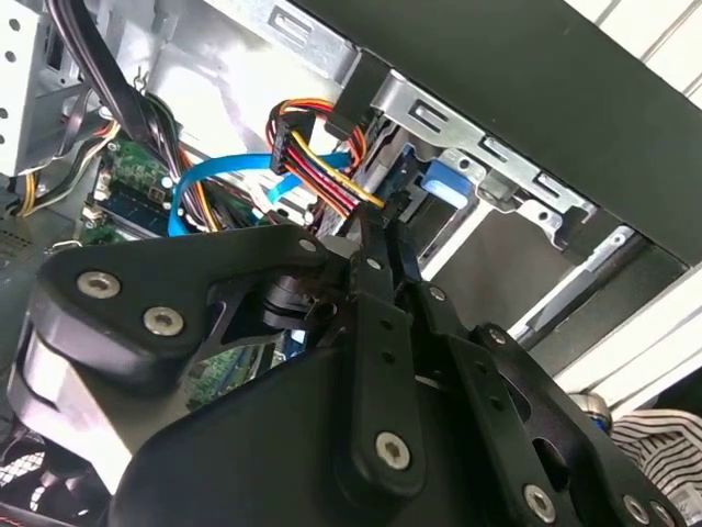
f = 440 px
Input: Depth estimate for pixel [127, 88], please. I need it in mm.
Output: 181mm.
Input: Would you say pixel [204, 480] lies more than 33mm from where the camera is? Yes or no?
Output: Yes.
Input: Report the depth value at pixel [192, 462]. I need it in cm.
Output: 5.7cm.
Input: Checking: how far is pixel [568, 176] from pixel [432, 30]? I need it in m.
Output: 0.060m.
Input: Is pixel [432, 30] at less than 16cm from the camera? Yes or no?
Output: Yes.
